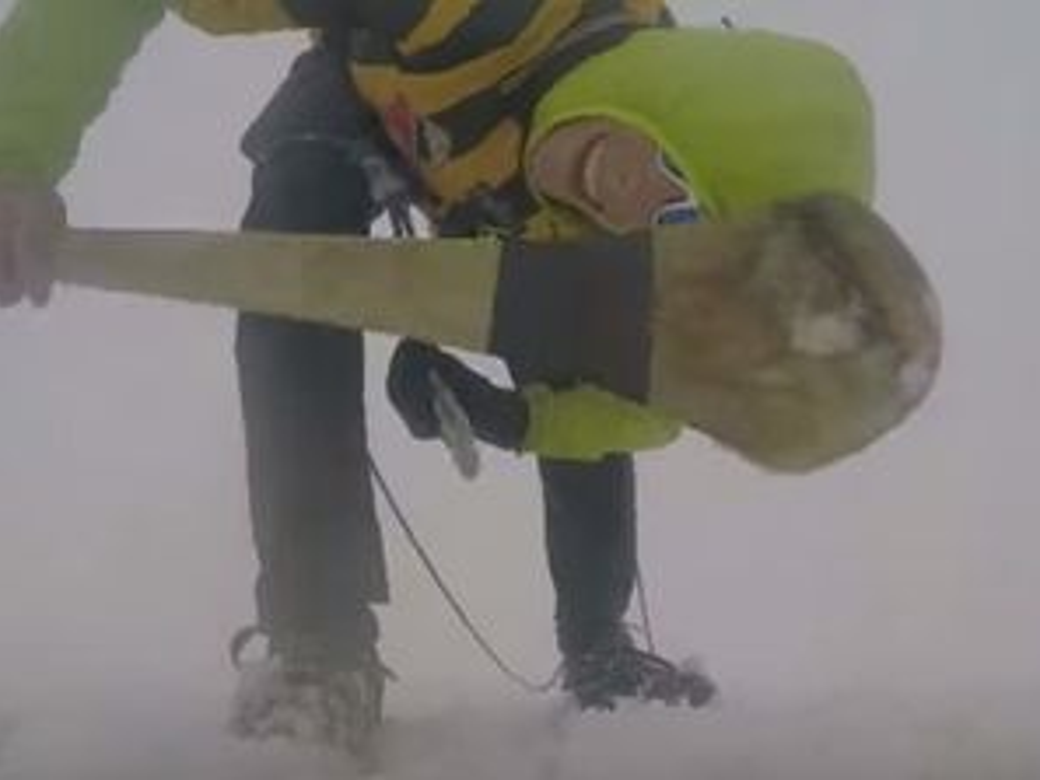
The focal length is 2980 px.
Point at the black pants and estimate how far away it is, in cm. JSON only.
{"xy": [334, 410], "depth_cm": 417.9}
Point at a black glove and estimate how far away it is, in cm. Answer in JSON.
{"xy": [463, 386], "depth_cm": 417.1}
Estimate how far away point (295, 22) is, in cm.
418.1
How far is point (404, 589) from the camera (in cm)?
421.7
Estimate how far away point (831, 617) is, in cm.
424.7
